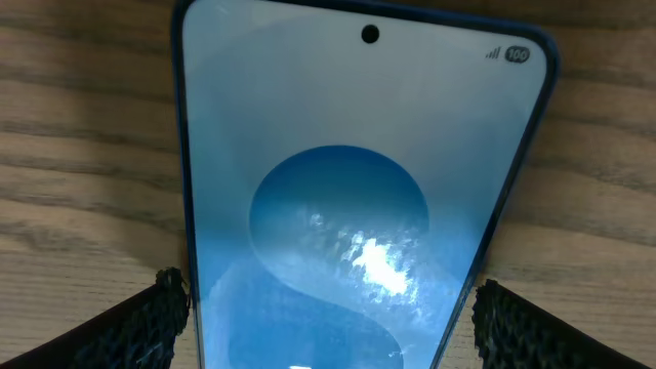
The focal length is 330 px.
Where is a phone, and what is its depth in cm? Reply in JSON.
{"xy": [361, 106], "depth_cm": 7.1}
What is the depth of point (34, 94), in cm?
7.5
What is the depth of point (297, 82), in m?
0.07
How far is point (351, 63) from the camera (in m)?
0.07
